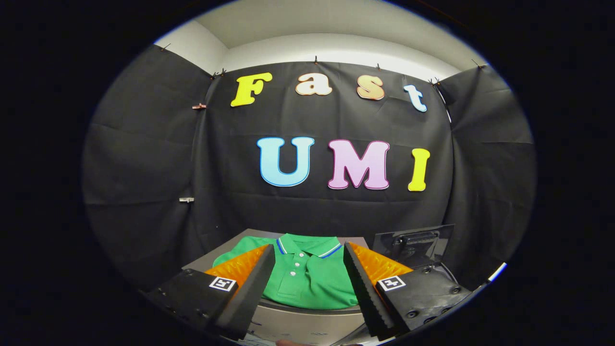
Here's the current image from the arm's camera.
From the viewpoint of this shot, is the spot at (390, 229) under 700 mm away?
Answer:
no
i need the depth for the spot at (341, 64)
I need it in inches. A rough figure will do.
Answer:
34
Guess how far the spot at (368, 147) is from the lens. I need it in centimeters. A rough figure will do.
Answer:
87
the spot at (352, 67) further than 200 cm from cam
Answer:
no
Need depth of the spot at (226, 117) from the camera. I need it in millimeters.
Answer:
886
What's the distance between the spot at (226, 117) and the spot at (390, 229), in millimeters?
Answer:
1370
